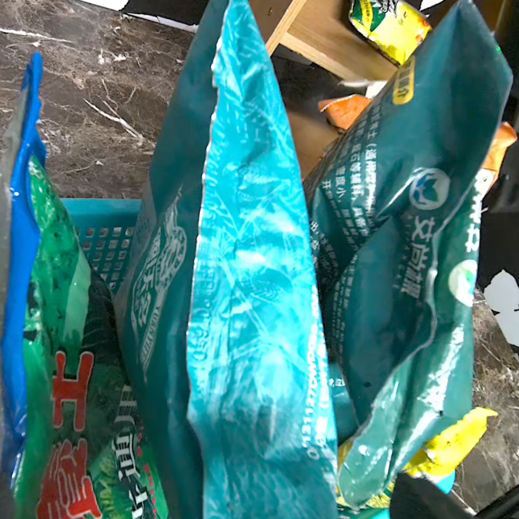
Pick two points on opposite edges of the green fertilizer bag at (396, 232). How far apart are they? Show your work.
Real size ≈ 20.5 cm
Opposite edges: (363, 505), (419, 46)
Size in pixels = √((419 − 363)² + (505 − 46)²) = 462 px
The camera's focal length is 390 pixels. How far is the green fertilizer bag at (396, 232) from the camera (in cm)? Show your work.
Depth = focal length × real size ÷ size in pixels = 390 × 20.5 ÷ 462 = 17.3 cm
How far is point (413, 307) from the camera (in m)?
0.175
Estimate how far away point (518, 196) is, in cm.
27.2
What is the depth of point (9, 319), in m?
0.110
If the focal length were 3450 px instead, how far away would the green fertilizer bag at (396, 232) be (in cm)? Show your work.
Depth = focal length × real size ÷ size in pixels = 3450 × 20.5 ÷ 462 = 153.1 cm
